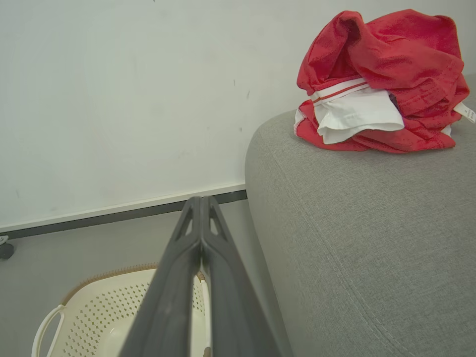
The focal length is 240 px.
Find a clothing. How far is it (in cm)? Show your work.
Position in the image: (381, 79)
Opposite edges: (296, 81), (465, 81)
Size in pixels = 465 - 296 = 169 px
True size ≈ 19.9 cm
Depth = focal length × true size / size in pixels = 240 × 19.9 / 169 = 28.3 cm
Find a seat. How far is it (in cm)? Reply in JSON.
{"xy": [388, 227], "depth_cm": 23.1}
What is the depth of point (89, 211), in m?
0.837
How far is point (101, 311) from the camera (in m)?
0.533
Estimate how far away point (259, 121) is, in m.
0.672
